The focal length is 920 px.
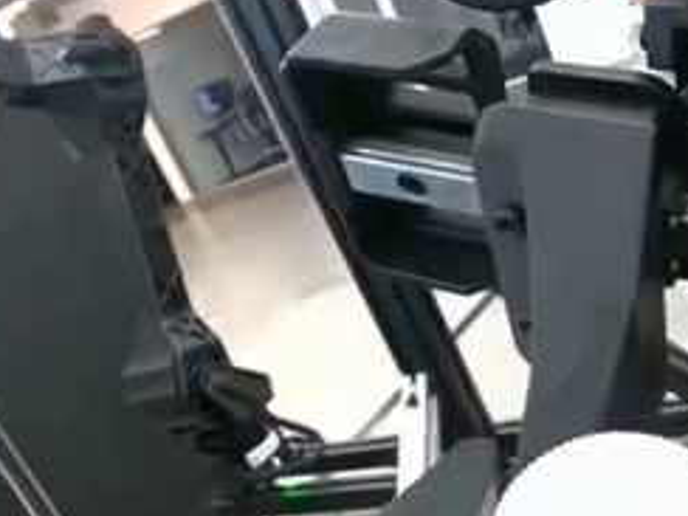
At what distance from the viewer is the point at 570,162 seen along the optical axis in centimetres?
13.5

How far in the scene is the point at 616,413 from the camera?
4.89 inches

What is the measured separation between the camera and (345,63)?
0.16 m

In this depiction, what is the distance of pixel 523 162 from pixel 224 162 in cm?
549.5

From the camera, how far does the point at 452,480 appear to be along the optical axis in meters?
0.09

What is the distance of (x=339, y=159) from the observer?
0.18 metres

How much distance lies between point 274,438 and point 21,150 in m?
1.69

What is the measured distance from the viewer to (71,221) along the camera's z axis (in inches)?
92.42

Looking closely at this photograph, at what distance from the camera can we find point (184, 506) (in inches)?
95.23

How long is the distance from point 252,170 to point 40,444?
11.466ft

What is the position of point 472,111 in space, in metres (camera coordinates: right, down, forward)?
(0.024, -0.027, 0.167)

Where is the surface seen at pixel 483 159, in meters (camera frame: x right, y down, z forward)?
(0.023, -0.016, 0.147)

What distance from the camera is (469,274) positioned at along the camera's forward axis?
0.19 meters

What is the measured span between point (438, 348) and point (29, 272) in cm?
181.7

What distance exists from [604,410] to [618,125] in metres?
0.04

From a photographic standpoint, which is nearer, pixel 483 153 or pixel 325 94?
pixel 483 153

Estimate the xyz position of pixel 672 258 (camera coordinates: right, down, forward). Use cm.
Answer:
(5.6, 0.0, 14.8)

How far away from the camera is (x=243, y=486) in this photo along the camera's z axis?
771mm

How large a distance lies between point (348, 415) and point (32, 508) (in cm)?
119.5
